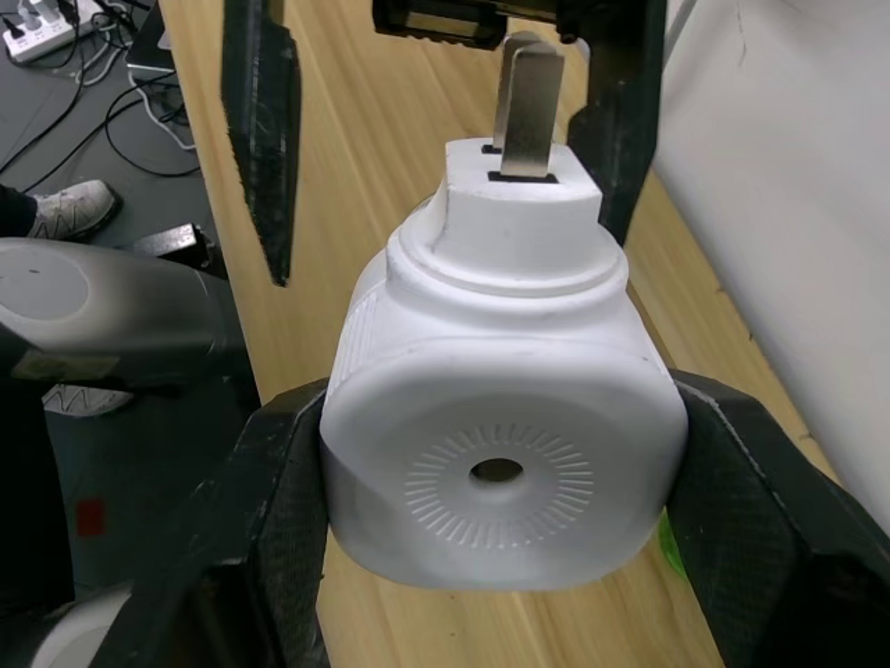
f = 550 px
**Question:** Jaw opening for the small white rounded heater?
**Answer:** roughly 4.8 centimetres

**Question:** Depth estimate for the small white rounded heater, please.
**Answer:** roughly 7.6 centimetres

